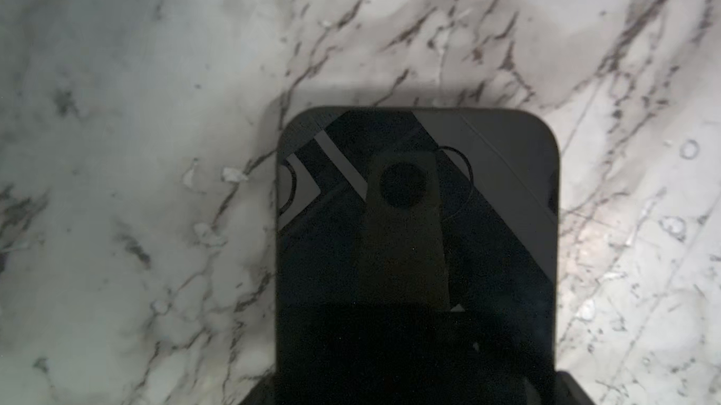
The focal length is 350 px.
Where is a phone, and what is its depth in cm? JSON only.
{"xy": [464, 285], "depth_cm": 9.0}
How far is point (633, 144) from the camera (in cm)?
10.4
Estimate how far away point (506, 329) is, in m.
0.091
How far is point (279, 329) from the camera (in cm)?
9.1
